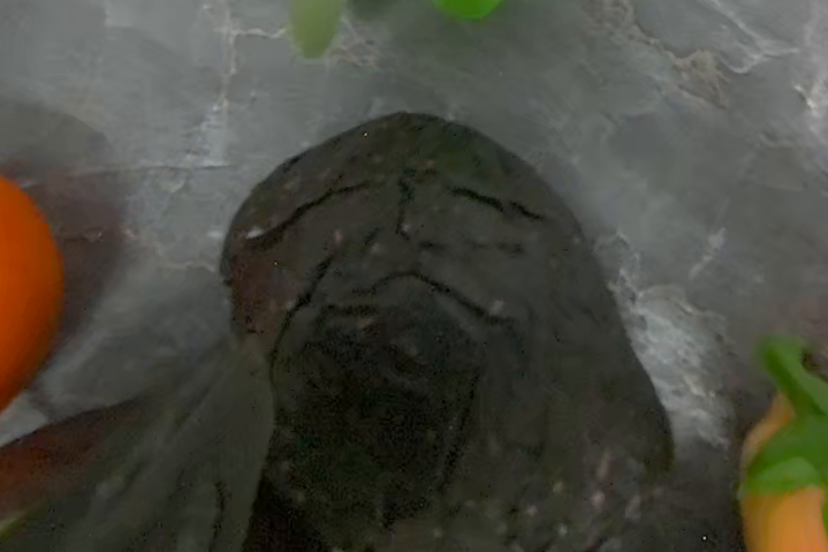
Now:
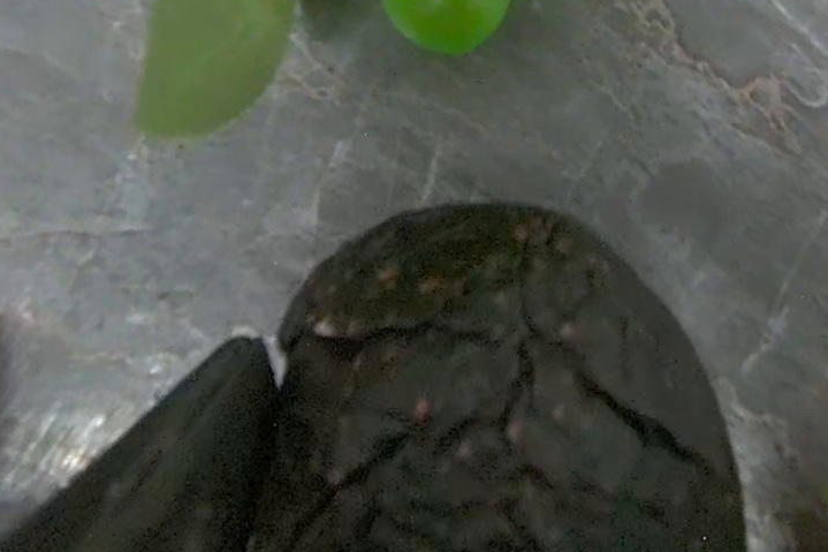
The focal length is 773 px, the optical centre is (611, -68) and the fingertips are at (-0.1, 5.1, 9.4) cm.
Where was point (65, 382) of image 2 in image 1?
[156, 284]
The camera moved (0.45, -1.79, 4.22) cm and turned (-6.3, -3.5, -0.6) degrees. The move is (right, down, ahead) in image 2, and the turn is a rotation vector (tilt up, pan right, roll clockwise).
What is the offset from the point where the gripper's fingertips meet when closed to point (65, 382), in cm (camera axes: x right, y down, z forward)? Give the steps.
Match in image 1: (156, 284)
Lens distortion: small
With the camera's turn undone = (156, 284) rotated by (6.3, 3.5, 0.6) degrees = (231, 172)
Parallax in y = 172 - 382 = -210 px
Pixels from centre = 172 - (-68) = 240 px
Depth = (focal length * move down - pixels from centre * move ahead) / parallax = (773 * (-1.79) - 240 * 4.22) / (-210) = (-1383.67 - 1012.8) / (-210) = -2396.47 / (-210) = 11.4 cm
Right of the camera: about -8.1 cm
Down from the camera: about 6.2 cm
Offset = (right, down, depth) - fingertips = (-8.1, 6.2, 11.4) - (-0.1, 5.1, 9.4) = (-8.0, 1.1, 2.0) cm
If I closed now, would that point be between the fingertips? no
